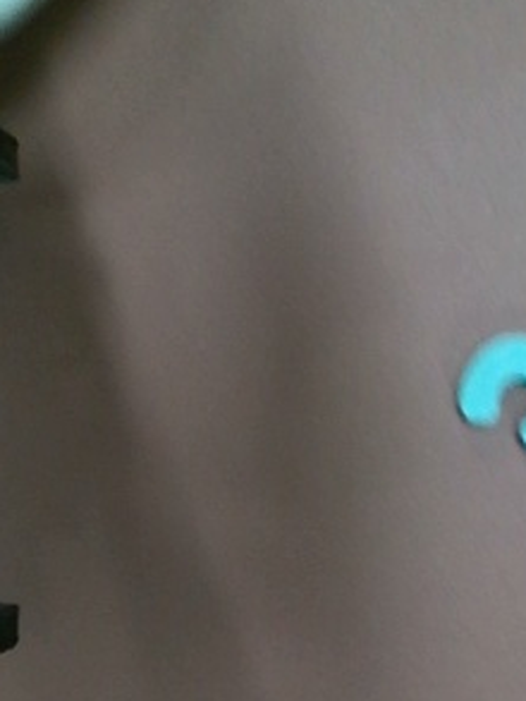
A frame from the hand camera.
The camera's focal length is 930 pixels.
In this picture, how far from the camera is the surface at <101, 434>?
21.7 cm
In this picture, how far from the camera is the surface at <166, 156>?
21.4 cm
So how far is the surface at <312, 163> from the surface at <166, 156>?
3.3 cm
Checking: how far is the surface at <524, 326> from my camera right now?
19.7 cm
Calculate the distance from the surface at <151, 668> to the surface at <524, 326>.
11.6 cm
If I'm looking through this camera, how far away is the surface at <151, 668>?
21.3 cm
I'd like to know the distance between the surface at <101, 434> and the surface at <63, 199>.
5.4 cm
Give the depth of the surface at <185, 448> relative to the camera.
21.2 cm
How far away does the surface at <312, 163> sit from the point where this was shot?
20.8 cm
